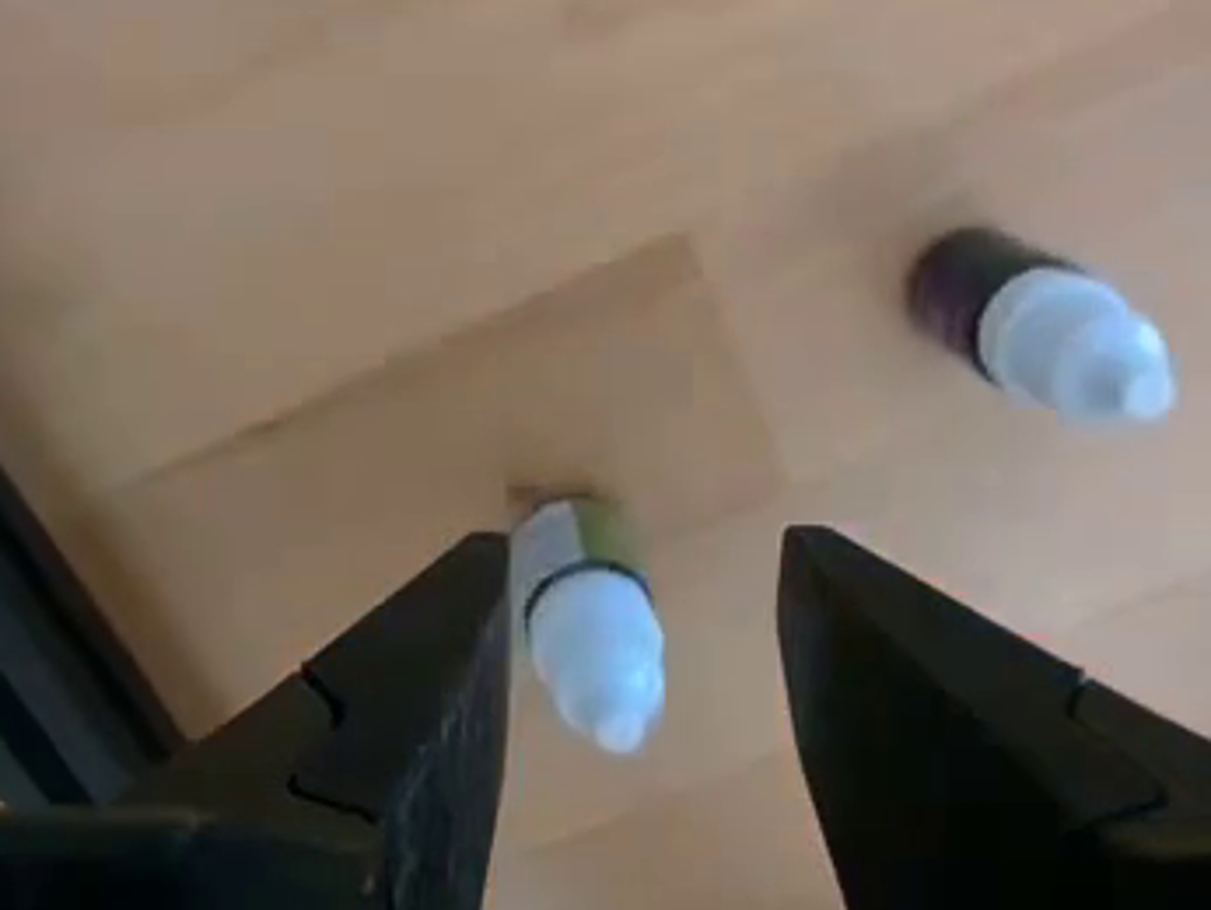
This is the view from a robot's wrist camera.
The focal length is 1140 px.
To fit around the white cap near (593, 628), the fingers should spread 1.8 centimeters.
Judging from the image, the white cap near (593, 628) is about 2.5 centimeters long.
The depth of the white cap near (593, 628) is 16.0 centimeters.
